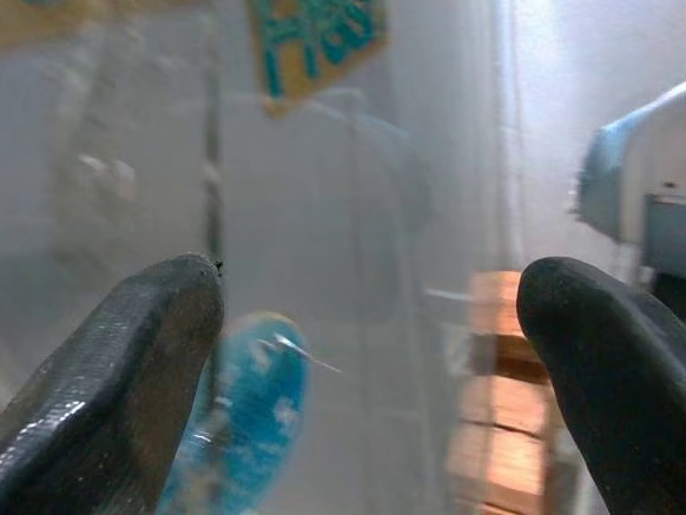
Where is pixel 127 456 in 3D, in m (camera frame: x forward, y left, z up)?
(0.063, 0.028, -0.026)

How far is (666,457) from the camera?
6.1cm

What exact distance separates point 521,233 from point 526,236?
0.036ft

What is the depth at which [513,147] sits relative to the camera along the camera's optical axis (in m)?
0.92

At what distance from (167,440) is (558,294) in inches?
2.83

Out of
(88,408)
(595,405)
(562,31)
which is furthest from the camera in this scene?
(562,31)

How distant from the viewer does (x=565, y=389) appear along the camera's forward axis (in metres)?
0.09

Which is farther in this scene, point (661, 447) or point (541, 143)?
point (541, 143)

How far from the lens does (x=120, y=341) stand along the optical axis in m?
0.06

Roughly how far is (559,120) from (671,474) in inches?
36.22

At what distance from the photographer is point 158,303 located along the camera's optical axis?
0.07 metres

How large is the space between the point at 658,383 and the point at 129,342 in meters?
0.07

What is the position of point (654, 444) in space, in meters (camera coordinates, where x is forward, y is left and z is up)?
(0.063, -0.042, -0.025)

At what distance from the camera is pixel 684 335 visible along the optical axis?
0.220 ft

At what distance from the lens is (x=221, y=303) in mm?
105

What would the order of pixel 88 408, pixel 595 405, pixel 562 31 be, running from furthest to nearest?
pixel 562 31, pixel 595 405, pixel 88 408

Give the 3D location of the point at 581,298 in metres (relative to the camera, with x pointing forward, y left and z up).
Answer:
(0.081, -0.041, -0.007)

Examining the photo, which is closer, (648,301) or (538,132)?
(648,301)

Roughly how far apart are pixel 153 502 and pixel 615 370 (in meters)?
0.07

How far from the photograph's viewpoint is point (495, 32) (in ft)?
2.73

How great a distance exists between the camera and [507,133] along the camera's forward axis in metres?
0.91
